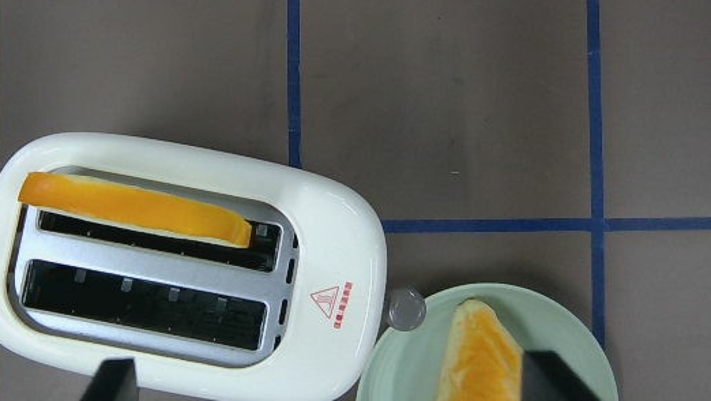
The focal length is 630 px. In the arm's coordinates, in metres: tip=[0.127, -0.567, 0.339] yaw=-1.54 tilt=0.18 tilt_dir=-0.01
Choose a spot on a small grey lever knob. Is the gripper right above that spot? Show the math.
Small grey lever knob: at (403, 310)
Spot straight below the gripper: (302, 275)
Error right in the image ≈ 0.057 m
Error up in the image ≈ -0.024 m
Image right, in the arm's axes = (cos(yaw), sin(yaw)) = (cos(-1.54), sin(-1.54)) = (0.031, -1.000)
Image up, in the arm's axes = (-sin(yaw), cos(yaw)) = (1.000, 0.031)
Move = error right × image right + error up × image up = 0.057 × (0.031, -1.000) + (-0.024) × (1.000, 0.031) = (-0.022, -0.058) m
New position = tip + move = (0.127, -0.567) + (-0.022, -0.058) = (0.105, -0.625) m
Length of the move = √((-0.022)² + (-0.058)²) = 0.062 m
Lined up (within 0.02 m)? 0.062 ≥ 0.02, so no
